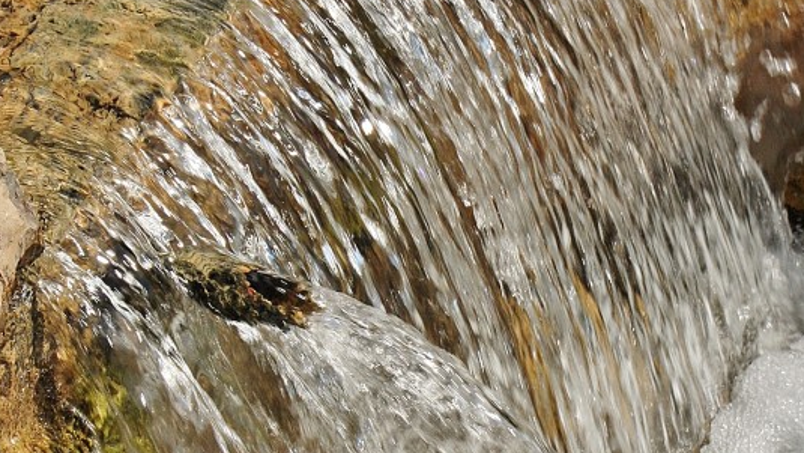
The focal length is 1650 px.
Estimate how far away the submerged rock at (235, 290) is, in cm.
277.7
